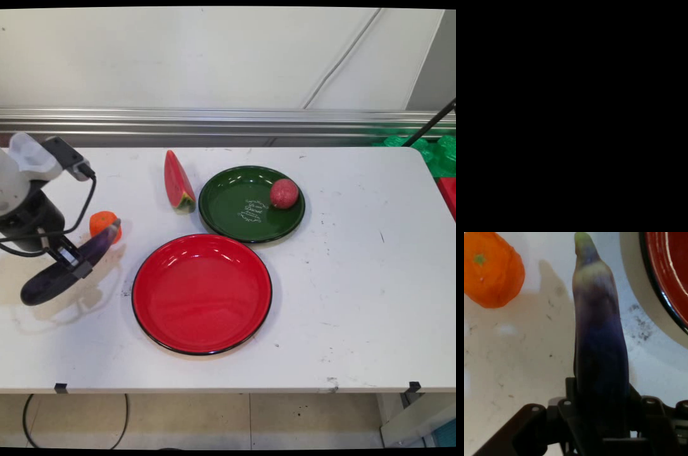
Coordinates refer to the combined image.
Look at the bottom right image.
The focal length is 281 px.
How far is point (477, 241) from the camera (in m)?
0.22
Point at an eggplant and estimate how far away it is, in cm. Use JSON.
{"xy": [599, 344], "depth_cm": 15.2}
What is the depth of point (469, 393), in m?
0.27
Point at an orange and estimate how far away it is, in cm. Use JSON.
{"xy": [486, 269], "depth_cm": 22.3}
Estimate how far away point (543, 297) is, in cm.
26.8
